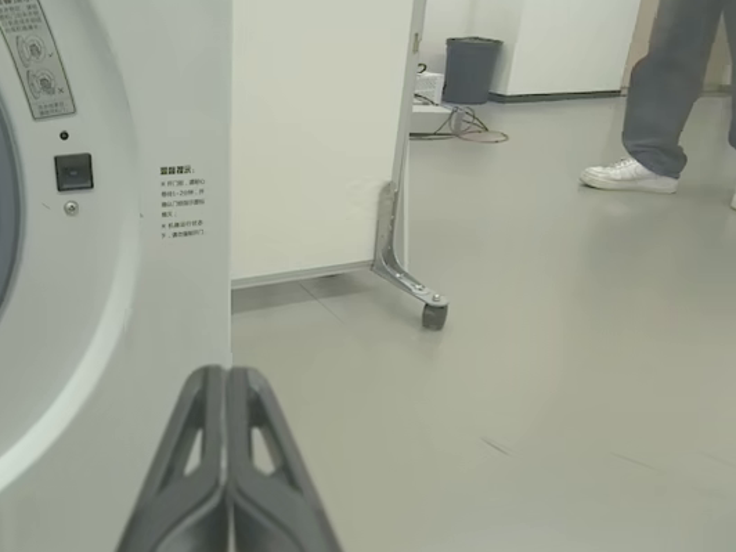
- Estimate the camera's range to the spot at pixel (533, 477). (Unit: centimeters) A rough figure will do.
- 95 centimeters
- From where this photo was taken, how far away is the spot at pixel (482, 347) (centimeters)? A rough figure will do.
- 127 centimeters
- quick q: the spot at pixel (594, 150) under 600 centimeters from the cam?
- yep
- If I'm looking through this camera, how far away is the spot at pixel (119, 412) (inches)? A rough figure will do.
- 18 inches
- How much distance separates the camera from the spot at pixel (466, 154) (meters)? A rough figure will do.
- 2.66 meters
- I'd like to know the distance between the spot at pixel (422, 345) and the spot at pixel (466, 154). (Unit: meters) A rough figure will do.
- 1.53 meters
